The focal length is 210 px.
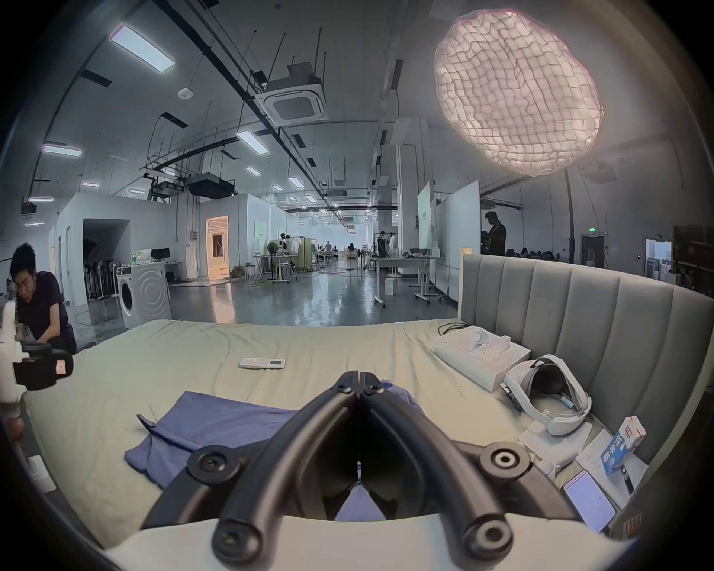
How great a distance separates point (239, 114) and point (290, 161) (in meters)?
3.156

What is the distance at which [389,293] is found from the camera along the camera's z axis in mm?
3938

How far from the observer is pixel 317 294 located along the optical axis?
419.9 cm

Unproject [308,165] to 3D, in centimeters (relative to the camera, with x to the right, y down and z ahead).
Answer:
(-177.4, -440.9, 686.6)

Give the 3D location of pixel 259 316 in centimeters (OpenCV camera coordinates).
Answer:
(-144.5, 45.9, 291.6)

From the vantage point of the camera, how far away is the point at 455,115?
0.795m

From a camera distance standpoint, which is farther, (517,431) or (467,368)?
(467,368)

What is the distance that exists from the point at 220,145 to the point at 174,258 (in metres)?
4.256

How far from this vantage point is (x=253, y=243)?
6.641 metres

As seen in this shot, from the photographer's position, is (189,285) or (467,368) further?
(189,285)

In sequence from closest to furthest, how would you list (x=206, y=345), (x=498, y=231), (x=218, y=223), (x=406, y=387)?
1. (x=406, y=387)
2. (x=206, y=345)
3. (x=498, y=231)
4. (x=218, y=223)

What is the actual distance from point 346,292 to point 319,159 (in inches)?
208.69

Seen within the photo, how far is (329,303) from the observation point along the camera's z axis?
3539 millimetres

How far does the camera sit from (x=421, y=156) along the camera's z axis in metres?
5.491

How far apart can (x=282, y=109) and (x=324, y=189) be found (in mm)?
4818

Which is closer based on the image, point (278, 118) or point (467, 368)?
point (467, 368)

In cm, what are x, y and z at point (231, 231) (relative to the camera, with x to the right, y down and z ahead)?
(-431.2, -186.2, 631.3)

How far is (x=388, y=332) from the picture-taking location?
95.1 centimetres

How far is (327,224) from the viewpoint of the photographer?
23.414 ft

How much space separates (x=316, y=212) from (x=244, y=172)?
3167 millimetres

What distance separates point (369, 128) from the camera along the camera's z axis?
539.5cm

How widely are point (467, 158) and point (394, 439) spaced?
8050 mm

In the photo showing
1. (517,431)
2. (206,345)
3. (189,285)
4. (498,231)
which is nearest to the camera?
(517,431)
